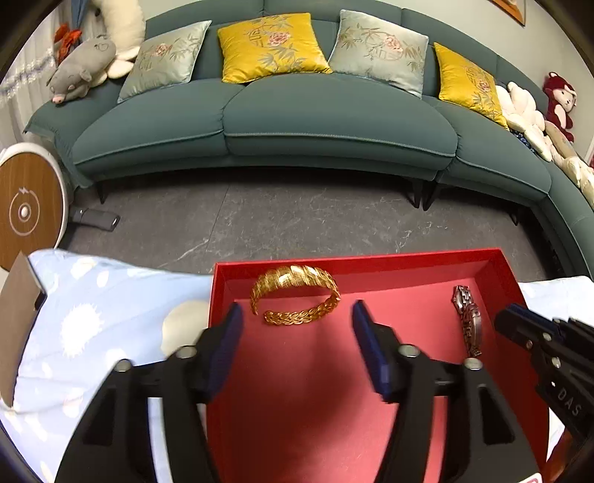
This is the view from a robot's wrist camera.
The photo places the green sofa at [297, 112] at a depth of 51.9 centimetres.
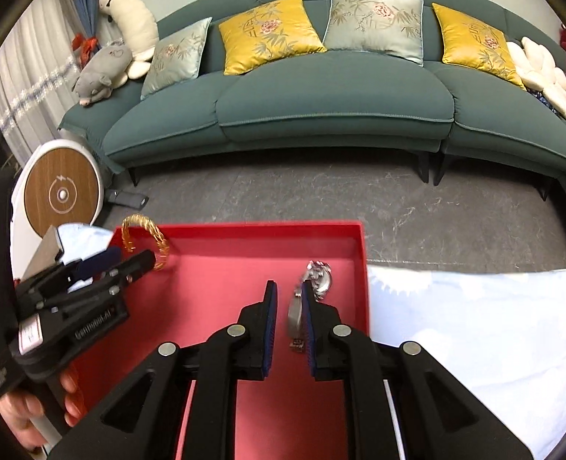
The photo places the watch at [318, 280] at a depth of 17.1 centimetres.
